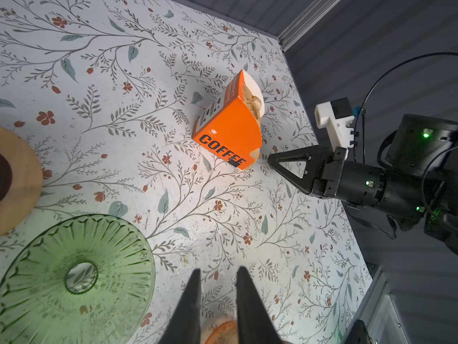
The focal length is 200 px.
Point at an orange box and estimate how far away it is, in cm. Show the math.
Location: (227, 126)
Edge pixels: (214, 101), (262, 142)
Apparent size = √((262 − 214)² + (142 − 101)²) = 63 px
Real size ≈ 9.0 cm
Depth = focal length × real size / apparent size = 200 × 9.0 / 63 = 28.6 cm
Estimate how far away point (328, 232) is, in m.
0.49
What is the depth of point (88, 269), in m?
0.21
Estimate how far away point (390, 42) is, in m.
0.50
